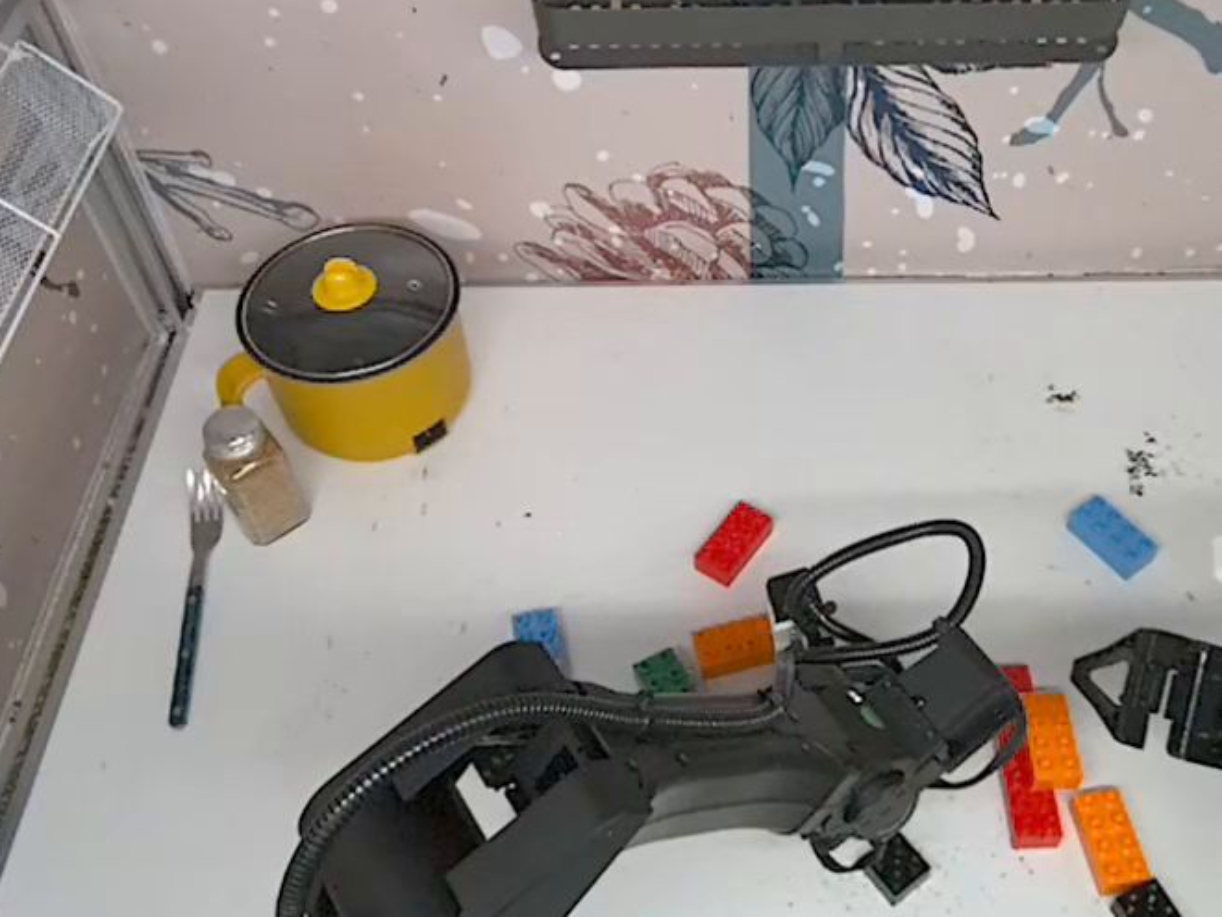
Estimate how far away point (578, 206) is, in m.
1.215
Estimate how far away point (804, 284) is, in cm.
127.2
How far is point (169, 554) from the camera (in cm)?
105.3
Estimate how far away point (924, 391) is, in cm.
115.4
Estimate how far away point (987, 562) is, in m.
0.791
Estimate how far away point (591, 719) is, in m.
0.543
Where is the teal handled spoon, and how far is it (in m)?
(204, 502), 1.071 m
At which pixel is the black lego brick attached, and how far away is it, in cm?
(1147, 914), 85.1 cm
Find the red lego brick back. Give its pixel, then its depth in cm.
(735, 541), 103.2 cm
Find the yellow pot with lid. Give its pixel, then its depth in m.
(354, 328), 1.134 m
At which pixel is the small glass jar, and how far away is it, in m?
(263, 491), 1.016 m
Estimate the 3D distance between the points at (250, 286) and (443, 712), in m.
0.645
